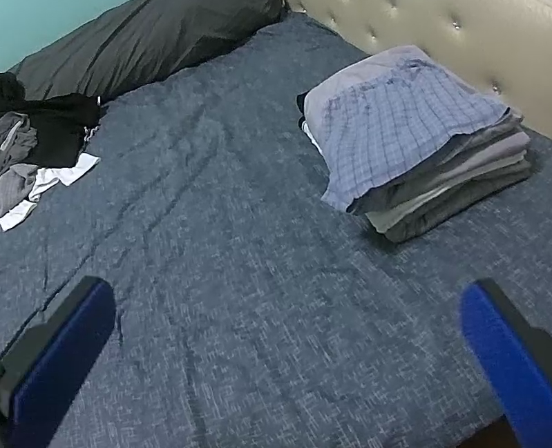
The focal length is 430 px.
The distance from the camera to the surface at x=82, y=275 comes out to 68 centimeters.
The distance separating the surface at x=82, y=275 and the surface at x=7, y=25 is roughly 107 centimeters.
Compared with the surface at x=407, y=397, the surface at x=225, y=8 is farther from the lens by 74 centimeters.
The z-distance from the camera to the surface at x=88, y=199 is 85 centimeters.
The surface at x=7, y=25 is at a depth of 114 centimeters.
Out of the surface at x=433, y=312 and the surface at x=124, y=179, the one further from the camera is the surface at x=124, y=179.
